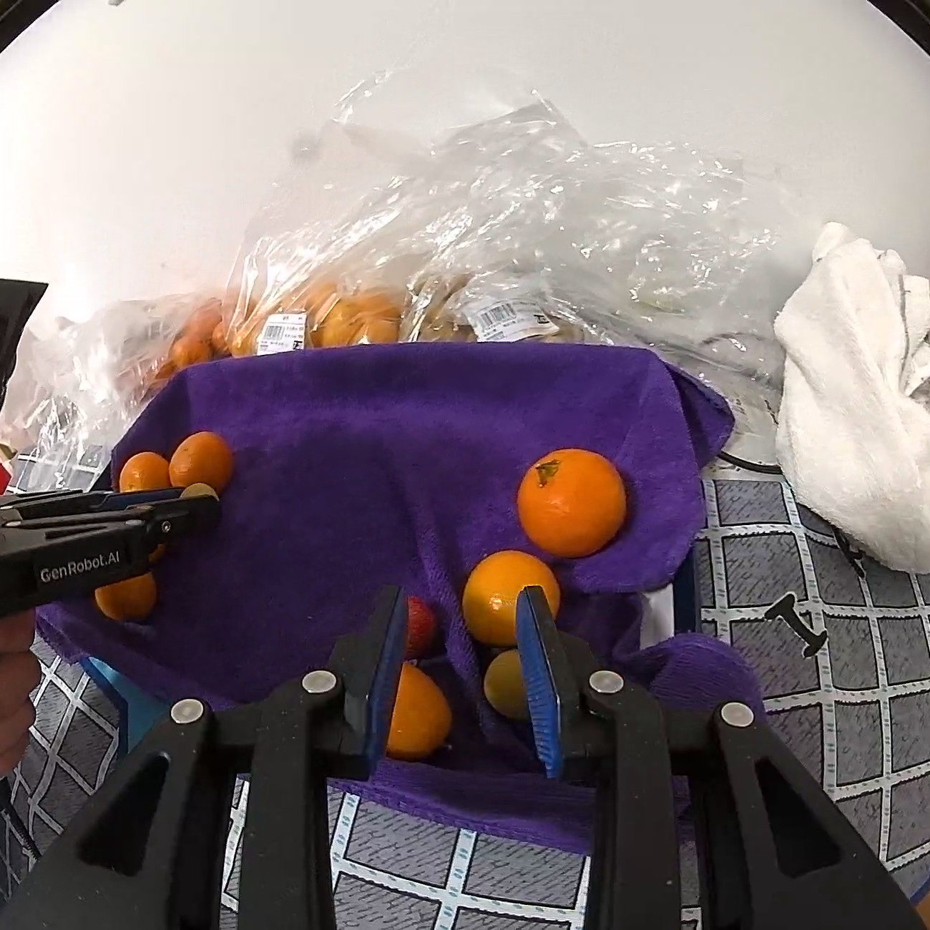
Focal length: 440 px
### Does sliding the purple towel at [379, 463] across to the round orange at [569, 498] bring it closer to the camera or take it farther from the camera?
A. farther B. closer
B

### In camera terms, the target is the small red fruit at [423, 624]: what left/right, up/down and forward/back move should the purple towel at [379, 463] make to get there?
A. right 1.1 inches, up 2.4 inches and back 3.0 inches B. left 1.1 inches, down 2.4 inches and back 3.0 inches C. right 1.1 inches, down 2.4 inches and back 3.0 inches D. left 1.1 inches, up 2.4 inches and back 3.0 inches
C

### Someone wants to drag the purple towel at [379, 463] to the round orange at [569, 498]. Do they drag it right or left in the picture?
A. right B. left
A

### If the gripper fingers can only open to 3 inches, is the round orange at [569, 498] too wide to fit between them?
A. No B. Yes
A

